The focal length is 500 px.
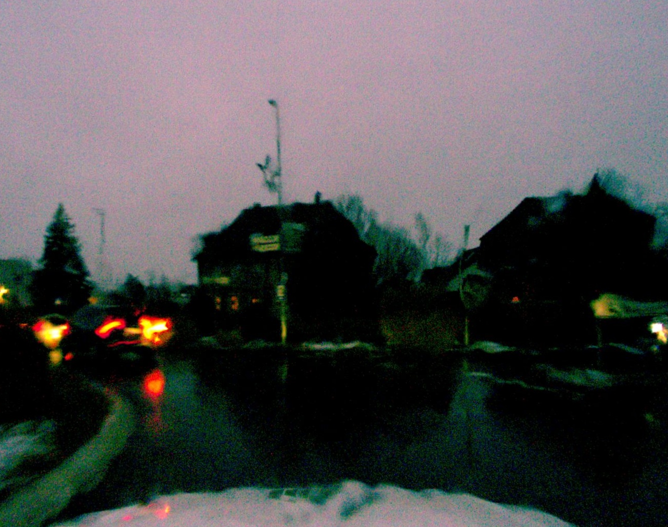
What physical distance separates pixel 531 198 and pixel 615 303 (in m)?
33.2

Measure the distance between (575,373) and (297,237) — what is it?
10172 millimetres

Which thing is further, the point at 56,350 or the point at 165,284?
the point at 165,284

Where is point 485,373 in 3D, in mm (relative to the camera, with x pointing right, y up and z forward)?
(3121, -2265, 10597)

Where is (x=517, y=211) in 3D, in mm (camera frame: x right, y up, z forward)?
(14277, 3935, 41158)

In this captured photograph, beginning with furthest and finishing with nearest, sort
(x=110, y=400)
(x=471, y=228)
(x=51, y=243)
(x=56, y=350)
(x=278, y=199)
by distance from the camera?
1. (x=51, y=243)
2. (x=278, y=199)
3. (x=471, y=228)
4. (x=110, y=400)
5. (x=56, y=350)

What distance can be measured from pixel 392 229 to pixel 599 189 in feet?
29.6

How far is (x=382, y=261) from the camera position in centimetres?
2580

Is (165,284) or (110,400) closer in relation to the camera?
(110,400)

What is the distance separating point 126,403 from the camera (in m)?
6.82

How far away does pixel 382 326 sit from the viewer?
16.6 m

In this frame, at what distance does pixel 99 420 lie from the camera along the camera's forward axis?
18.5 feet

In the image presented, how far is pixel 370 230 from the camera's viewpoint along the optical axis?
978 inches

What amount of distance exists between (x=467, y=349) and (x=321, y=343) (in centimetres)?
500

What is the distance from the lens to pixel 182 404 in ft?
23.3

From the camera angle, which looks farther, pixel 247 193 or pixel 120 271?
pixel 120 271

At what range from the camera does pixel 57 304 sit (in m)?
47.4

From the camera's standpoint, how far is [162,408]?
7.01 m

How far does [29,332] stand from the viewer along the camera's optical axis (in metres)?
6.05

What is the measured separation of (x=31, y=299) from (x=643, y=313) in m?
60.5

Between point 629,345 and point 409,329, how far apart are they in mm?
6613

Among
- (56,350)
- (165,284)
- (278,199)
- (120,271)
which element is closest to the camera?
(56,350)

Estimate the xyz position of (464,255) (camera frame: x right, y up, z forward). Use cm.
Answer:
(405, 22, 1626)
